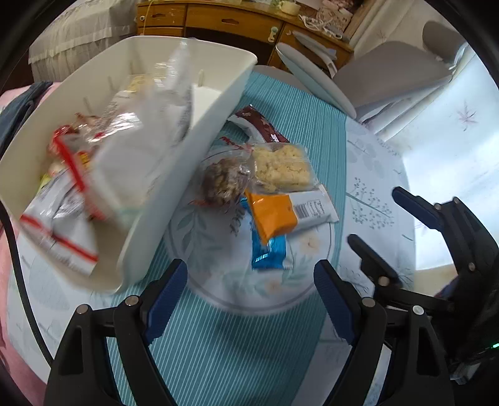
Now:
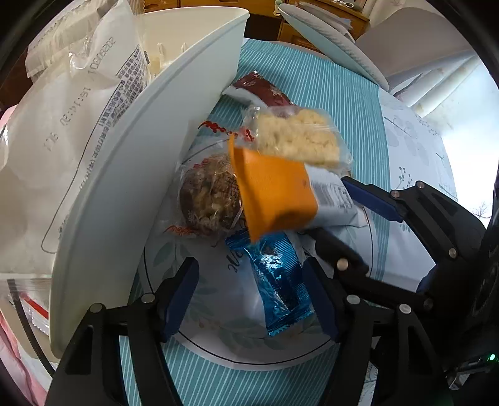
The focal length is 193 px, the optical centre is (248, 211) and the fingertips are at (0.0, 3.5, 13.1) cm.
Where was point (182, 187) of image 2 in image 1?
[206, 174]
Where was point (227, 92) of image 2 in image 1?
[231, 119]
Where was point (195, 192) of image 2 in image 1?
[215, 178]
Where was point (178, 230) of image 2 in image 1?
[198, 203]
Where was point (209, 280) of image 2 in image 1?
[217, 240]
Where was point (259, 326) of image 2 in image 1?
[252, 275]
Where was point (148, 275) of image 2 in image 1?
[172, 237]
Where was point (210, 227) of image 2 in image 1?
[225, 198]
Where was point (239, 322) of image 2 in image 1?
[237, 272]
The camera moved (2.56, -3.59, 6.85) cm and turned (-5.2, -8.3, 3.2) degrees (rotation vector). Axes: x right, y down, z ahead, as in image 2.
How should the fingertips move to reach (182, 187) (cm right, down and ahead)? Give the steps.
Same point in image 1: (206, 174)
Lens distortion: small
With the camera's turn undone = (206, 174) rotated by (5.2, 8.3, -3.2) degrees = (232, 158)
Parallax in x = 232 - 182 = 50 px
Pixels from centre = 232 - 248 = -16 px
Depth = (focal length × move right - pixels from centre × move ahead) / parallax = (193 × 2.56 - (-16) × 6.85) / 50 = (494.08 - (-109.6)) / 50 = 603.68 / 50 = 12.1 cm
Right of the camera ≈ -4.4 cm
Down from the camera ≈ -1.6 cm
From the fingertips = (right, down, depth) - fingertips = (-4.4, -1.6, 12.1) - (0.0, 3.5, 13.1) = (-4.4, -5.1, -1.0) cm
Is that point where the fingertips would close? no
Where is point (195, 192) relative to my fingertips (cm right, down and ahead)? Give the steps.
Same point in image 1: (215, 178)
Lens distortion: small
With the camera's turn undone = (215, 178) rotated by (5.2, 8.3, -3.2) degrees = (241, 161)
Parallax in x = 241 - 195 = 46 px
Pixels from centre = 241 - 248 = -7 px
Depth = (focal length × move right - pixels from centre × move ahead) / parallax = (193 × 2.56 - (-7) × 6.85) / 46 = (494.08 - (-47.95)) / 46 = 542.03 / 46 = 11.8 cm
Right of the camera ≈ -3.4 cm
Down from the camera ≈ -1.2 cm
From the fingertips = (right, down, depth) - fingertips = (-3.4, -1.2, 11.8) - (0.0, 3.5, 13.1) = (-3.4, -4.7, -1.3) cm
Is that point where the fingertips would close? no
